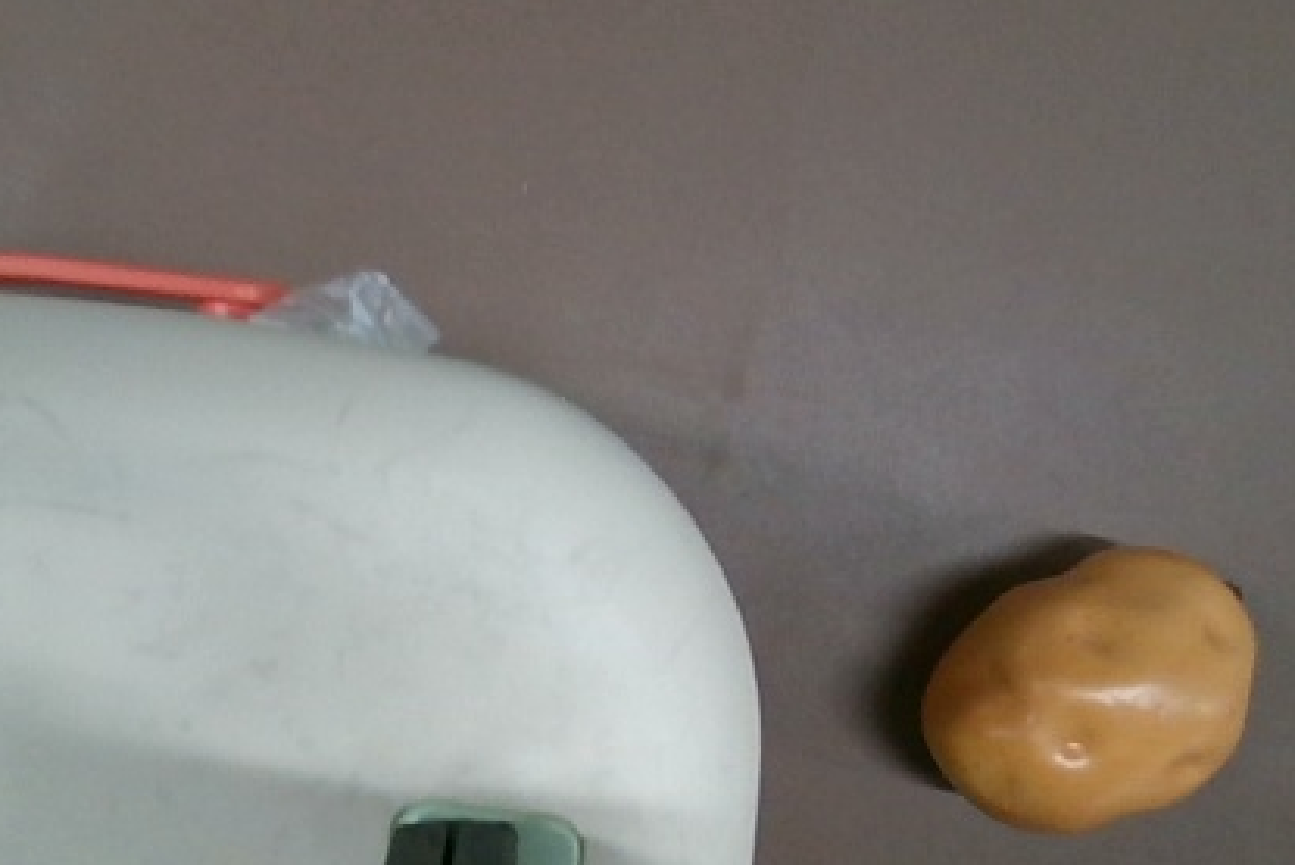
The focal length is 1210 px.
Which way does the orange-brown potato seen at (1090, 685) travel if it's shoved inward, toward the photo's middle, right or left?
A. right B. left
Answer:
B
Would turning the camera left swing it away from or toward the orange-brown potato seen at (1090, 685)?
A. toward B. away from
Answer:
B
